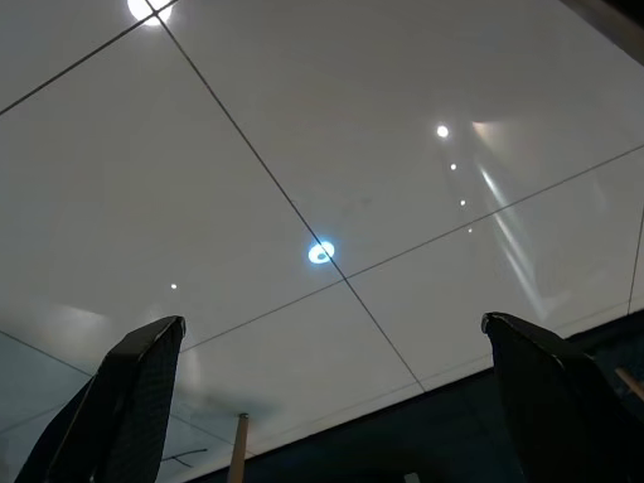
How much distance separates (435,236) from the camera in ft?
3.241

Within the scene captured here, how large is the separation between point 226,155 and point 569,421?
2.426ft

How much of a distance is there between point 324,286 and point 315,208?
0.715ft

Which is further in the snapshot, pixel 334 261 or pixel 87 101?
pixel 334 261

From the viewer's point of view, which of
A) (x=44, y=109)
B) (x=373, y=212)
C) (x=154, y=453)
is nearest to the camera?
(x=154, y=453)

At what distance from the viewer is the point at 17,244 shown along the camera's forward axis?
0.809 meters

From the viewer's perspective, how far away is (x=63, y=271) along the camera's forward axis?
87.3 centimetres

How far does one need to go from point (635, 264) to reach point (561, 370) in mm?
1262

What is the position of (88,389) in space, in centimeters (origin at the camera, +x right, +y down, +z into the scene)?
(-3.6, 2.3, 7.6)

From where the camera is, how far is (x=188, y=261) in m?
0.915

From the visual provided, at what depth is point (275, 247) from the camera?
3.067ft

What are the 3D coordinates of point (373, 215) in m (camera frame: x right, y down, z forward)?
(0.092, -0.047, 0.922)

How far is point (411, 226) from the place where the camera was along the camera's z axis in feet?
3.144

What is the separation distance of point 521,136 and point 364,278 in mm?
393

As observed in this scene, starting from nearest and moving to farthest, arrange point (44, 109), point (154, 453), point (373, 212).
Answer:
point (154, 453)
point (44, 109)
point (373, 212)

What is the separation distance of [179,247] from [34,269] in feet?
0.831

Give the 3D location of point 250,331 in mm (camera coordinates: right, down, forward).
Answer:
(-159, 198, 1116)

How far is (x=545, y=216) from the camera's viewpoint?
0.995m

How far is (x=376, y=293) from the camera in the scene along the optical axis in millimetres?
1092

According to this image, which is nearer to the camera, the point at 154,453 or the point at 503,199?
the point at 154,453

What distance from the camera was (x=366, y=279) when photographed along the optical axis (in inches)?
41.31

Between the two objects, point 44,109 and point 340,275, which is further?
point 340,275

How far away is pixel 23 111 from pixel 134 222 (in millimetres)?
237
